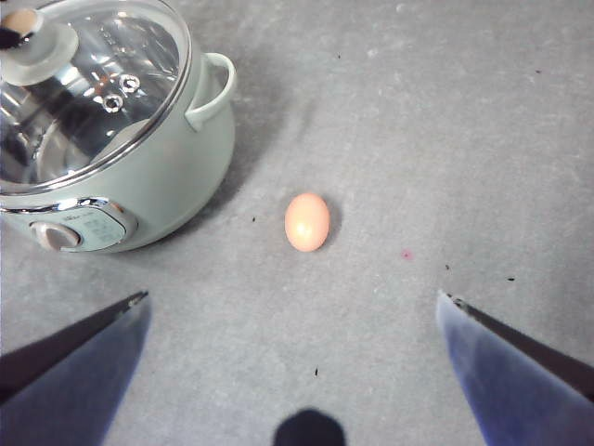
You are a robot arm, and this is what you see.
Taking depth into account, the surface at 424,82 and the surface at 112,230 are 36 cm apart.
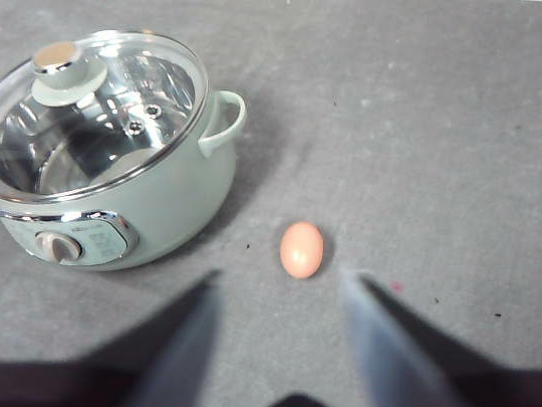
Taking depth into account, the surface at 129,96 and the surface at 233,301 are 26 cm apart.
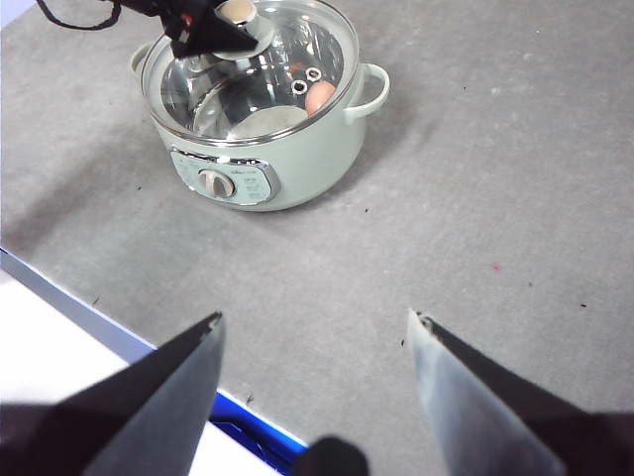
Taking depth into account, the surface at 360,17 and the surface at 140,317 are 55 cm apart.
